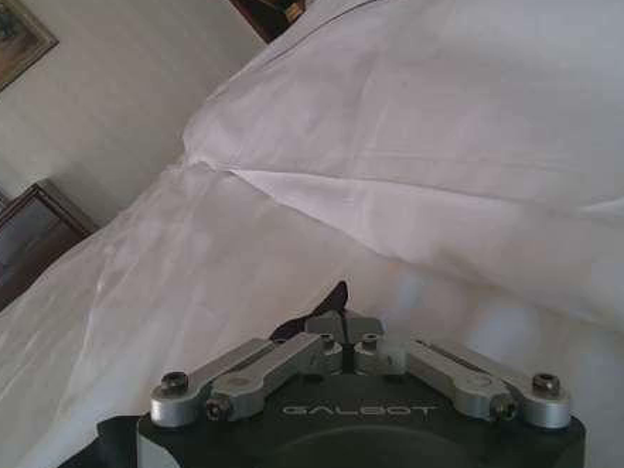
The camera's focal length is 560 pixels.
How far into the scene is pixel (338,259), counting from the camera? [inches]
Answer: 11.5 in
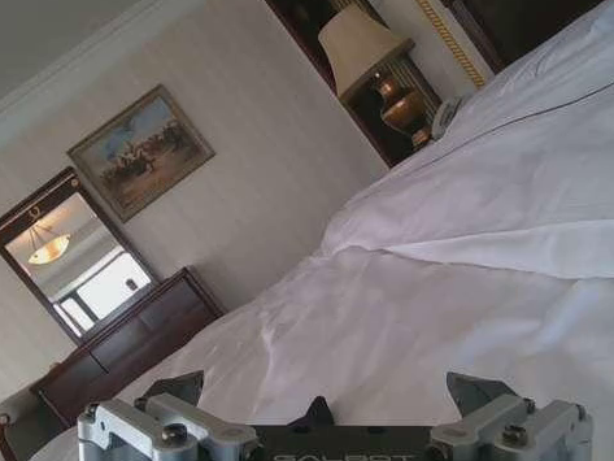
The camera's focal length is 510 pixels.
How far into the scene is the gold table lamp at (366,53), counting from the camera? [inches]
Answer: 90.2 in
